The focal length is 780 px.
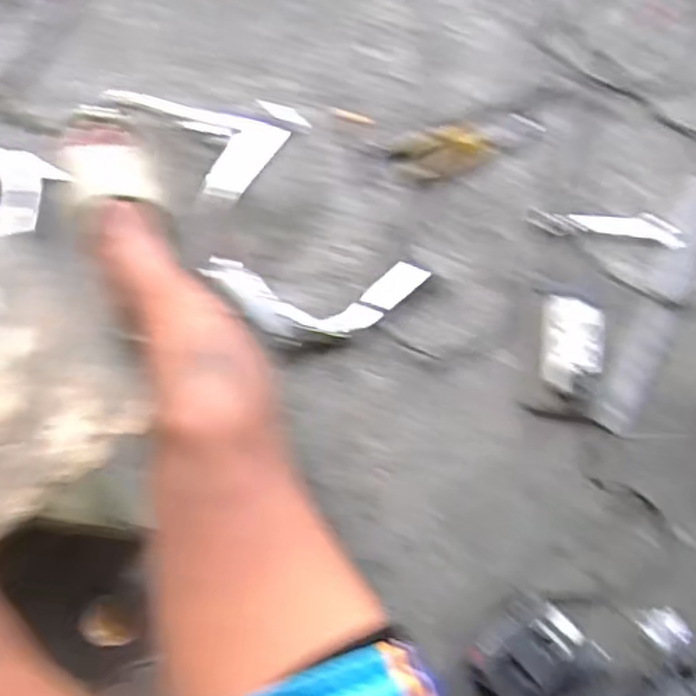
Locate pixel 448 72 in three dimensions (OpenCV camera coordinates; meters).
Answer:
(0.129, -0.354, 1.052)

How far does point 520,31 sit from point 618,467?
0.588 metres

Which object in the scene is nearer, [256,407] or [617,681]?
[256,407]

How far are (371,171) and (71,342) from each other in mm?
599

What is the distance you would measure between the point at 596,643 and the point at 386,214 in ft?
1.876

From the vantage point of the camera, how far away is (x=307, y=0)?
42.81 inches

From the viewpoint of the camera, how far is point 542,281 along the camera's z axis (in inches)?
38.31

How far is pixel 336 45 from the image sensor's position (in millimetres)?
1068

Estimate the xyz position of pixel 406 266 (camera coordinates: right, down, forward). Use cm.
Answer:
(7.2, -9.9, 98.8)

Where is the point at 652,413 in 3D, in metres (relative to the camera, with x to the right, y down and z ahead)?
(0.364, 0.082, 0.938)

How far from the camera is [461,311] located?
3.153 feet

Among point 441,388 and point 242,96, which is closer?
point 441,388

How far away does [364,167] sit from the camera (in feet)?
3.380

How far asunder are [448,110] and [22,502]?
75.7cm

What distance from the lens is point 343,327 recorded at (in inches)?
37.16

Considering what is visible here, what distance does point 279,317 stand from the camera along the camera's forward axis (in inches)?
36.89

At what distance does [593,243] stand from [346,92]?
373 mm

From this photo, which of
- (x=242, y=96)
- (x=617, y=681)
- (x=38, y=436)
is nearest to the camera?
(x=38, y=436)

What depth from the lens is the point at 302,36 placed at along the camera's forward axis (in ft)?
3.517

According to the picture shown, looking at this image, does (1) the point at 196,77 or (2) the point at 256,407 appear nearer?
(2) the point at 256,407

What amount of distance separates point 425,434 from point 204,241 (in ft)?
1.157

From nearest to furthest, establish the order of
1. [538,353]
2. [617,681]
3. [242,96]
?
[617,681], [538,353], [242,96]

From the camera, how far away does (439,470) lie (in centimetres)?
93.1
